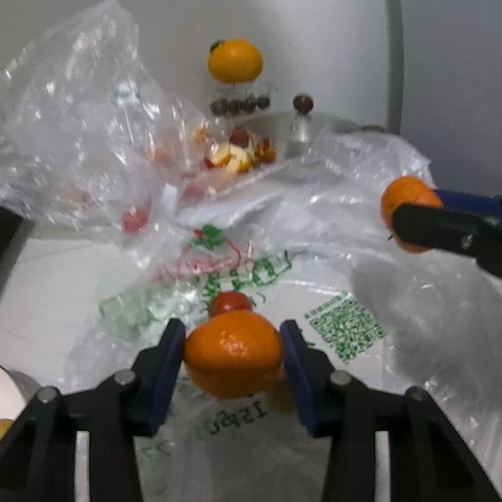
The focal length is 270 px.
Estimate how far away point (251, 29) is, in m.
0.427
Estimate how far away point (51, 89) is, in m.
0.175
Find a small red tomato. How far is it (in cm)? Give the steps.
Location: (230, 302)
Endpoints: (210, 305), (249, 299)
Span in the image = √((249 - 210)² + (305 - 299)²) = 39 px
Actual span ≈ 2.6 cm
Depth = focal length · actual span / span in the image = 270 · 2.6 / 39 = 18.0 cm
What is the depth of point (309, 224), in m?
0.222
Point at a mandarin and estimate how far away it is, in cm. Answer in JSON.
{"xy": [232, 359], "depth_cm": 10.2}
